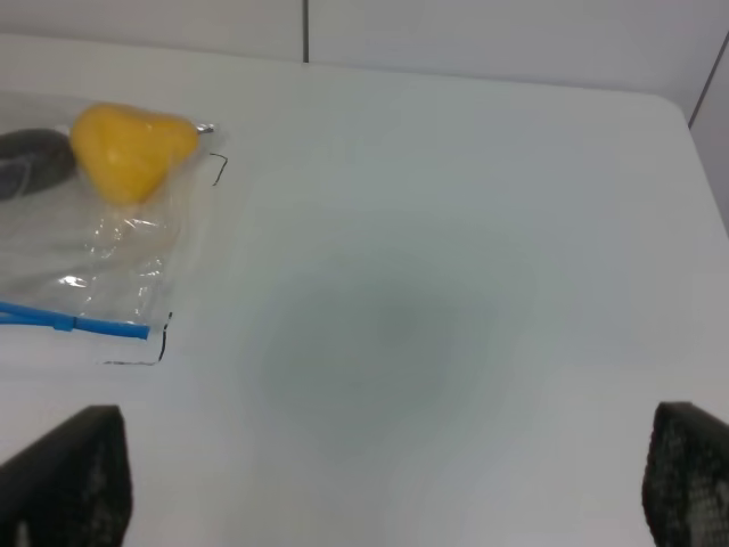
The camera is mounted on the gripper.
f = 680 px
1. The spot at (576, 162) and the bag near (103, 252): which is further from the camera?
The farther one is the spot at (576, 162).
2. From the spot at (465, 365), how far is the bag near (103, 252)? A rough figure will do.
That's roughly 0.28 meters.
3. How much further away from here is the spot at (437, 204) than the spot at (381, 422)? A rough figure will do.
Around 0.14 meters, I think.
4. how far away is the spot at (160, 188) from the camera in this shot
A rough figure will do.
Roughly 0.56 meters from the viewpoint.
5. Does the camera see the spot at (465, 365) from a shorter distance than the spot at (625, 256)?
yes
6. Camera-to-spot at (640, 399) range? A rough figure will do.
It's about 0.43 meters away.
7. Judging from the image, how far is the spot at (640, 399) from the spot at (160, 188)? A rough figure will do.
My estimate is 0.39 meters.
